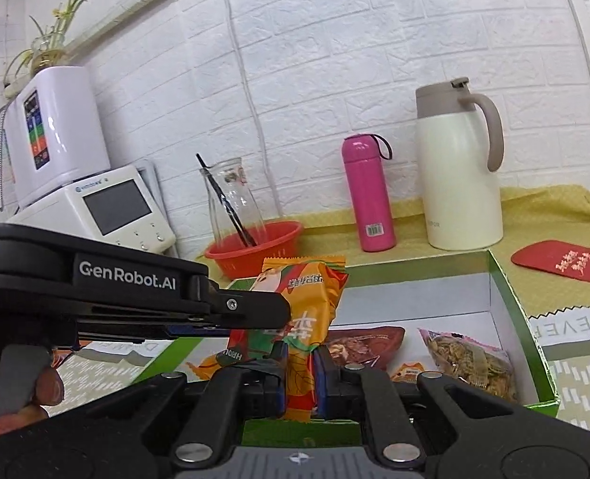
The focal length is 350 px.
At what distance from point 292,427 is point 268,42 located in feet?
2.18

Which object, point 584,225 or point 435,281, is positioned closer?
point 435,281

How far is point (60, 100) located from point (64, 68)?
86 mm

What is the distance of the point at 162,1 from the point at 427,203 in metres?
0.73

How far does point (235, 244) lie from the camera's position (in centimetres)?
64.1

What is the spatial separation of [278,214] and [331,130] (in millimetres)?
203

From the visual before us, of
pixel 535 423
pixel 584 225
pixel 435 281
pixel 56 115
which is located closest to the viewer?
pixel 535 423

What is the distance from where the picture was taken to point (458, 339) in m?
0.23

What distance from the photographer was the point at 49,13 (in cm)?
64.8

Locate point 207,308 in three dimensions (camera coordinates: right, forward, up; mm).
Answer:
(-27, 107, -21)

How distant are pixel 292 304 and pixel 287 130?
56.7 centimetres

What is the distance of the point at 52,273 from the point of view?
0.07m

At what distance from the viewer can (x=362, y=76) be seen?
58.4 cm

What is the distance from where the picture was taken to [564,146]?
486mm

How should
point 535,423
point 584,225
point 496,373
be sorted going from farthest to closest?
point 584,225, point 496,373, point 535,423

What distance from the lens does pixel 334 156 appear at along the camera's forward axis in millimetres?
651

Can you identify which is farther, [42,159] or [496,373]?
[42,159]

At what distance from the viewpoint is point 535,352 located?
6.18 inches

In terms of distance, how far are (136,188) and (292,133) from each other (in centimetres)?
38.2

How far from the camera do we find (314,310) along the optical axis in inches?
5.73

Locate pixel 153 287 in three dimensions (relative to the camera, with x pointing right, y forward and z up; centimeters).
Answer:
(-3.9, 9.2, -1.3)

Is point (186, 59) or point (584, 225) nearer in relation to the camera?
point (584, 225)

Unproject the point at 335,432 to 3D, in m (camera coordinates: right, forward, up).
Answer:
(0.020, 0.156, -0.095)
